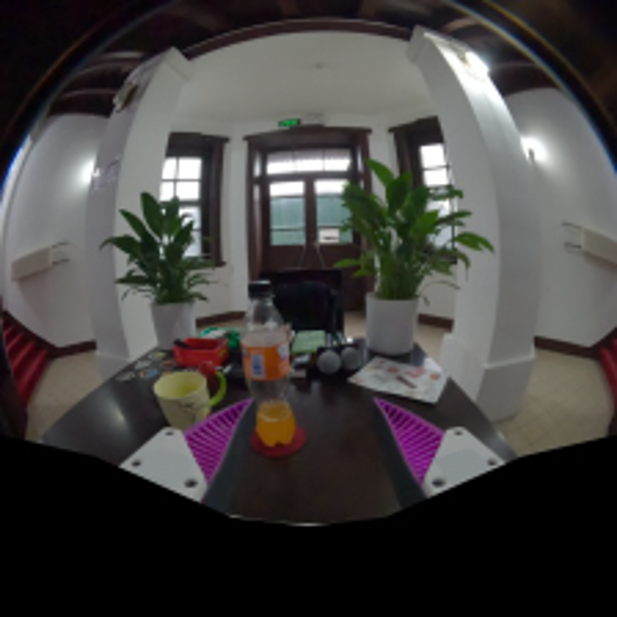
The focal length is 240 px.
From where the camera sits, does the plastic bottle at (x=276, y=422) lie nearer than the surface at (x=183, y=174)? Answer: Yes
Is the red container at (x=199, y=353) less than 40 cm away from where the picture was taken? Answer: No
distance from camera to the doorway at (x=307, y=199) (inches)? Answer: 134.3 in
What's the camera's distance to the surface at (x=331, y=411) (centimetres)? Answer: 41.5 cm
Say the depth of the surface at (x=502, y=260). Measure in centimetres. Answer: 84.4 cm
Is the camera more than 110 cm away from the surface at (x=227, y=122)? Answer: Yes
